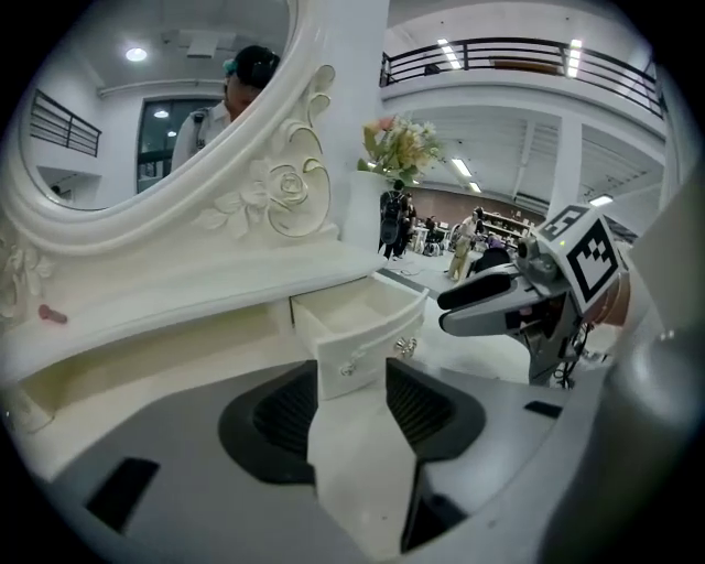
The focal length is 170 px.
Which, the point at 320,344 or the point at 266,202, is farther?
the point at 266,202

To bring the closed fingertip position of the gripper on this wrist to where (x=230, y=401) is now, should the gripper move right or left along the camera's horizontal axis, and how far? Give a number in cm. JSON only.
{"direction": "left", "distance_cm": 5.3}

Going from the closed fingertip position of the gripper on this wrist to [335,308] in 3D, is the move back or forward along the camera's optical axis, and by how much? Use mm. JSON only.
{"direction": "forward", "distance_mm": 130}

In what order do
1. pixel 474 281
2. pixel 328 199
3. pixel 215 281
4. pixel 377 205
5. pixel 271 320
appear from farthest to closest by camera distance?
pixel 377 205
pixel 328 199
pixel 271 320
pixel 474 281
pixel 215 281

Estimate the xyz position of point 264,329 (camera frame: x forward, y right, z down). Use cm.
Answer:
(22.1, -12.8, 6.9)

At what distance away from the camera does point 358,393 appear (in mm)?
161

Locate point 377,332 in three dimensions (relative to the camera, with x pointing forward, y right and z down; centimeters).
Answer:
(14.4, 2.2, 4.4)

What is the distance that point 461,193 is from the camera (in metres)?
3.685

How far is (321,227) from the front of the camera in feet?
0.978

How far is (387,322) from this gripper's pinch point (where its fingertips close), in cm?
4.8

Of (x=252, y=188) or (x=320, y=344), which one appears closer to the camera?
(x=320, y=344)

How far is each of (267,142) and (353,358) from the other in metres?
0.285

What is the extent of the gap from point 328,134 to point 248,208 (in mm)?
214

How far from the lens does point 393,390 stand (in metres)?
0.086

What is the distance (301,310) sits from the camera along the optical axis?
0.182 m

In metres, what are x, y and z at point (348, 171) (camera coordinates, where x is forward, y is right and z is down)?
(0.326, -0.009, -0.246)

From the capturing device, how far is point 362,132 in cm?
25.3

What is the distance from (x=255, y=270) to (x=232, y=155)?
0.149m

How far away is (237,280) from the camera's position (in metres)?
0.158

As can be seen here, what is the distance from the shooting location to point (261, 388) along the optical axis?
0.057 m

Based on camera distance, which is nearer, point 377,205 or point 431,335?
point 431,335

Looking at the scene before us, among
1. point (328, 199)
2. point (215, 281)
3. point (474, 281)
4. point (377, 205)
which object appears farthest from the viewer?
point (377, 205)

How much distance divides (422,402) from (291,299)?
17.2 cm

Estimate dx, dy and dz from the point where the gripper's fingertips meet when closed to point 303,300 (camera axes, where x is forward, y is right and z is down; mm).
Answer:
(94, -70, -32)

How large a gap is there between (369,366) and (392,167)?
332 millimetres

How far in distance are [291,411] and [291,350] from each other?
0.148m

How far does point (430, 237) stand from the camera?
470.4 centimetres
